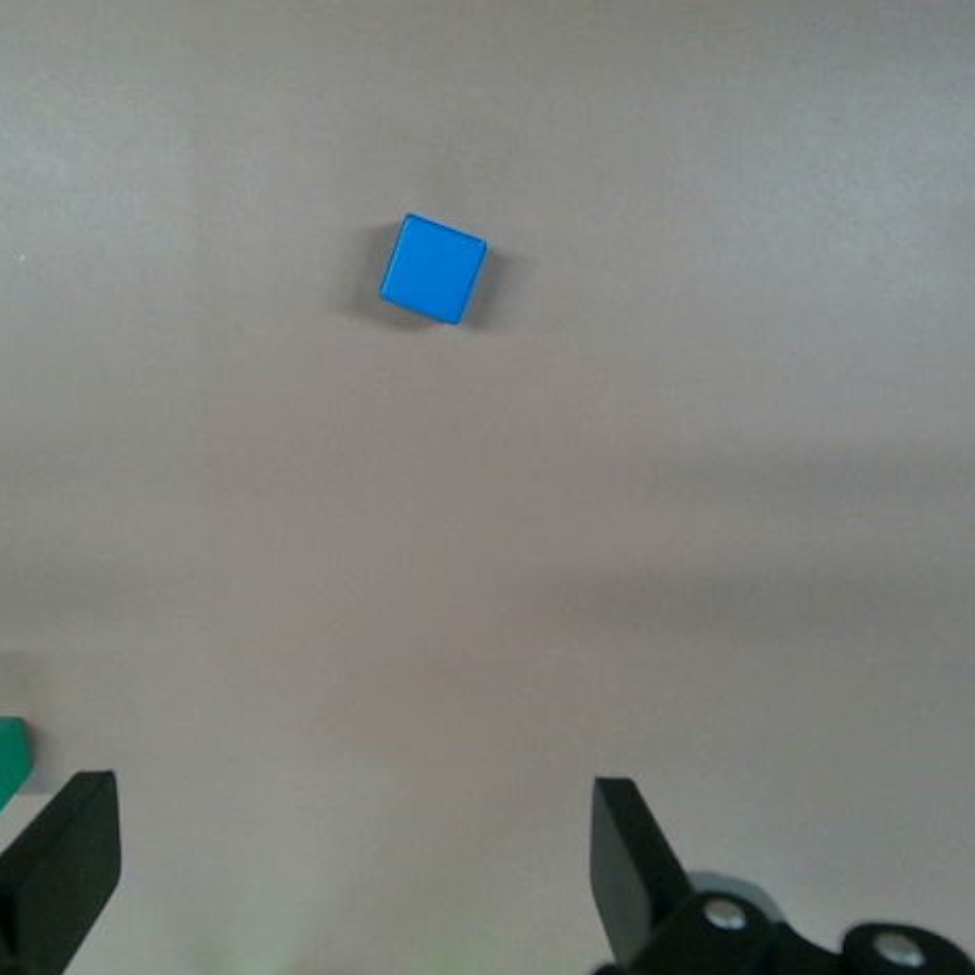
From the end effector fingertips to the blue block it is 355 mm.
